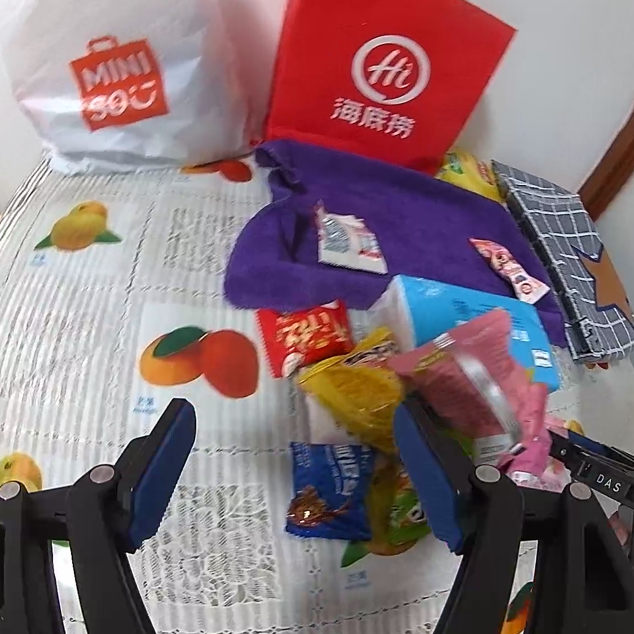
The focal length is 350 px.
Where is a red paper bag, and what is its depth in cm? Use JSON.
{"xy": [384, 65], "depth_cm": 28.5}
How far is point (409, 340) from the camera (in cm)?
21.2
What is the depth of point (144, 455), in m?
0.080
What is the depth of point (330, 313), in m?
0.250
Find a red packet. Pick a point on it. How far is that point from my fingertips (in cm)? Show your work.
Where the fingertips would meet: pixel (293, 405), depth: about 13.1 cm
Red packet: pixel (303, 338), depth: about 23.2 cm
Ahead = object depth - fingertip depth = 23.2 - 13.1 = 10.1 cm
Right of the fingertips: about 0.6 cm
Down from the fingertips: about -1.9 cm
Total distance = sqrt(ahead^2 + right^2 + down^2) = sqrt(10.1^2 + 0.6^2 + (-1.9)^2) = 10.3 cm
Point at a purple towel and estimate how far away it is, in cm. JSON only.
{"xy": [390, 228], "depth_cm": 36.1}
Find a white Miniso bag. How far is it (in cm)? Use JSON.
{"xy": [108, 59], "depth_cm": 21.3}
